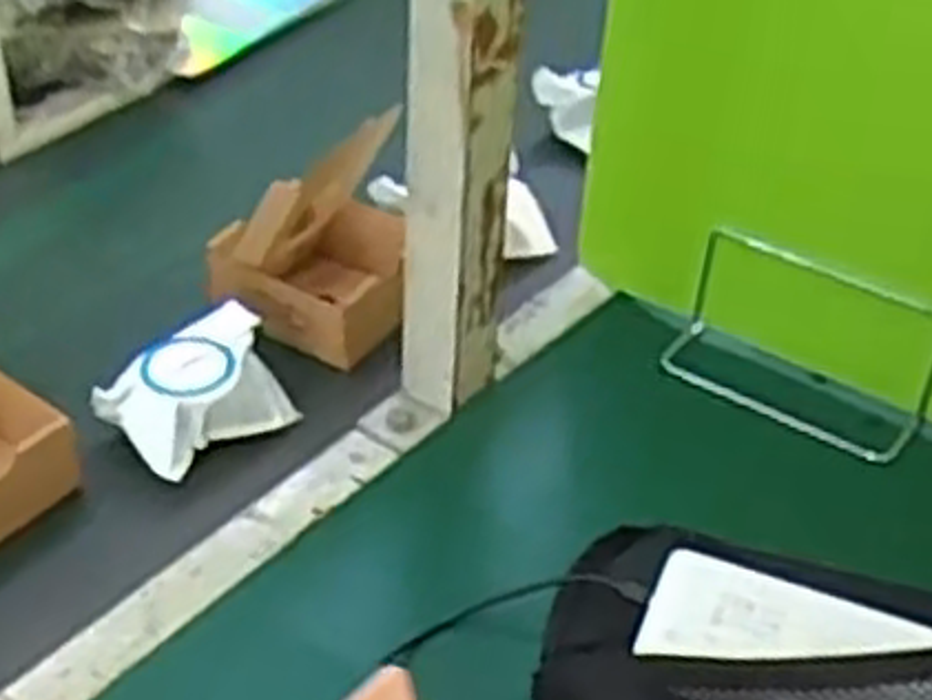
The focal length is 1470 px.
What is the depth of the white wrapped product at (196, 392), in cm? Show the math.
Edges: (92, 410), (260, 323)
Actual size ≈ 11.0 cm
Size in pixels = √((260 − 92)² + (410 − 323)²) = 189 px
Distance = focal length × actual size ÷ size in pixels = 1470 × 11.0 ÷ 189 = 85.6 cm
